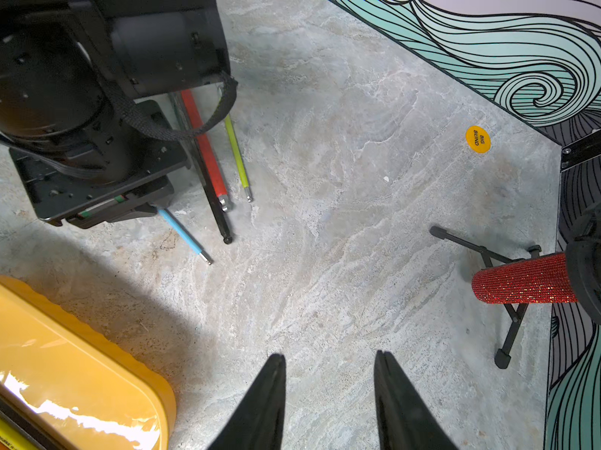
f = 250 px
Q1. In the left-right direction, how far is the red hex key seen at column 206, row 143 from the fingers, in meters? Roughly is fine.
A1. Maybe 0.15 m to the left.

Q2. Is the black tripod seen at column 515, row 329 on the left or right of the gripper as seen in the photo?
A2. Right, that's it.

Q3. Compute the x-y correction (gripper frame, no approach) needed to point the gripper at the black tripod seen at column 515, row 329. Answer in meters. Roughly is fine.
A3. It's 0.26 m to the right and 0.19 m down.

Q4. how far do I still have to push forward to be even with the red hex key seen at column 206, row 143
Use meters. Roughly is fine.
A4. 0.26 m from the fingertips.

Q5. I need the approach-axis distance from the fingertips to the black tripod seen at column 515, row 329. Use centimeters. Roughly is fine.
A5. 19 cm from the fingertips.

